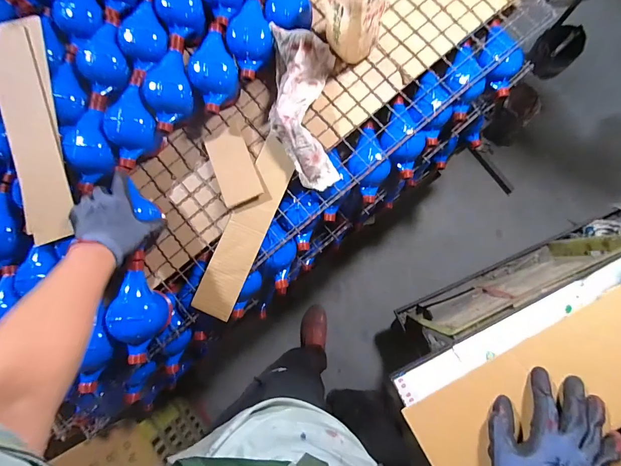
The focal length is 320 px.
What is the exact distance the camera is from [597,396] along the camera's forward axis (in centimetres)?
40.0

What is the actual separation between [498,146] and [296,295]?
3.247ft

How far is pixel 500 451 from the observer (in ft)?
1.254

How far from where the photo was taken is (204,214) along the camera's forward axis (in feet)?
1.994

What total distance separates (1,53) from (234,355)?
3.310 ft

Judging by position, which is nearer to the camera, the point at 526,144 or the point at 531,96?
the point at 531,96

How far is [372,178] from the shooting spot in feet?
2.036

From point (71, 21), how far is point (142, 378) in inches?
26.54

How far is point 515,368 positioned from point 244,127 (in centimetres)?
59.2

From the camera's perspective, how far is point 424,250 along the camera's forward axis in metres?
1.252

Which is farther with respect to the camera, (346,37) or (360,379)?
(360,379)

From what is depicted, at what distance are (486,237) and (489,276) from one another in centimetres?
25.0

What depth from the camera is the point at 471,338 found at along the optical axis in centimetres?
67.7

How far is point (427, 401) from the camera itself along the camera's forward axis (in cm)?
44.7

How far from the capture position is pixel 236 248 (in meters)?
0.590

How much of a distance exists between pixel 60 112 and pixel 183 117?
19.9 centimetres

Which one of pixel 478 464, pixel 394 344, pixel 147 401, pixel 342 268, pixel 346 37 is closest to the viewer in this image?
pixel 478 464

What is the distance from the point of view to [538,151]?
1274 mm

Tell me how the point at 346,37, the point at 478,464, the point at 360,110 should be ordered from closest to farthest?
the point at 478,464 < the point at 346,37 < the point at 360,110

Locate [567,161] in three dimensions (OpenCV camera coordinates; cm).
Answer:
(101.5, -28.3, 128.5)

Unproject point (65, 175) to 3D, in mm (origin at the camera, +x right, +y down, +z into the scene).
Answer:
(-407, -96, 541)

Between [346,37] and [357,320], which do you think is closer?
[346,37]

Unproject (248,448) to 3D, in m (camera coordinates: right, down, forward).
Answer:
(-0.071, 0.247, 0.372)
